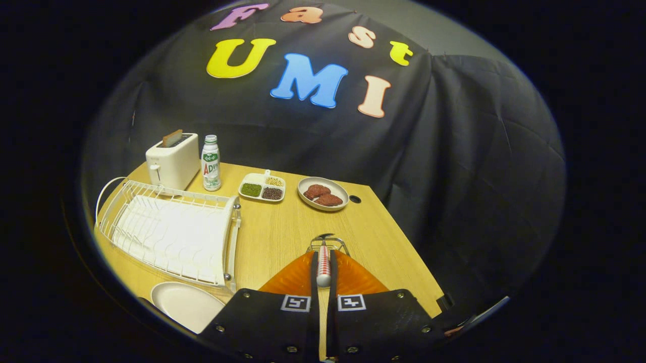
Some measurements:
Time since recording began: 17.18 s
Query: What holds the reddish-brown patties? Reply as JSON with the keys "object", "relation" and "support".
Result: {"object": "reddish-brown patties", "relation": "on", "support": "round plate"}
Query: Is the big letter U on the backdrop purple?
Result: No, the big letter U is yellow.
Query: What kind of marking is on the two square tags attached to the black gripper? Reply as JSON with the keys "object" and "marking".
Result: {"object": "square tags on the gripper", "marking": "black-and-white blocky fiducial pattern"}
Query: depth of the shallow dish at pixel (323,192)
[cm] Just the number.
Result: 63.7
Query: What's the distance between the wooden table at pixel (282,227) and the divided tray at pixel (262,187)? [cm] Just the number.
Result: 20.5
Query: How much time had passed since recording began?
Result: 17.18 seconds
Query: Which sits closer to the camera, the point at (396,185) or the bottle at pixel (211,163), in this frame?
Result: bottle at pixel (211,163)
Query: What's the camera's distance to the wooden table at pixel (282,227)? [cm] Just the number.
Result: 43.0
